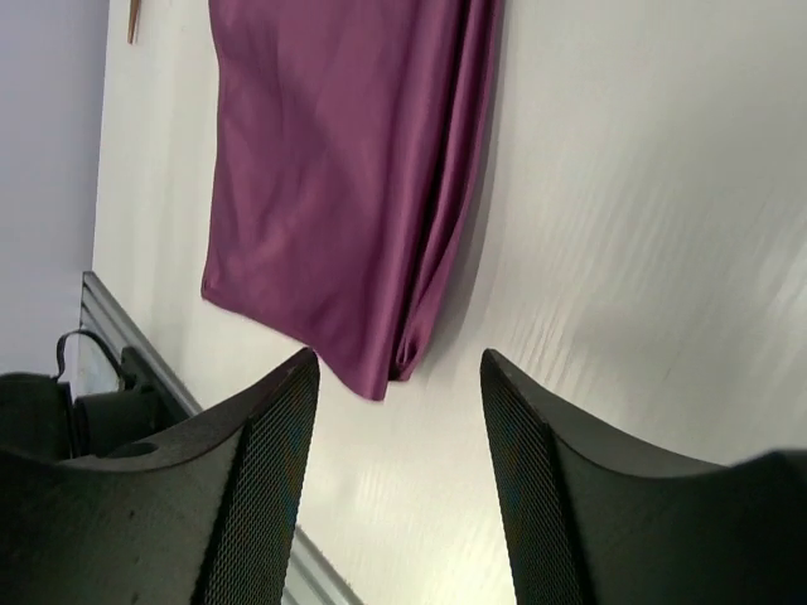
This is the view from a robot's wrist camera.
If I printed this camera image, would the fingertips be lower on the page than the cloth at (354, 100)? Yes.
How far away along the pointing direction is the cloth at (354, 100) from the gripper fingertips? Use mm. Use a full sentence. The forward distance from the fingertips along the gripper's axis to the cloth at (354, 100) is 159 mm.
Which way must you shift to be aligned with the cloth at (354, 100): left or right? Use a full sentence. Aligning the TCP with the cloth at (354, 100) requires a shift to the left.
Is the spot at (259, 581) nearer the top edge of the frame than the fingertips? No.
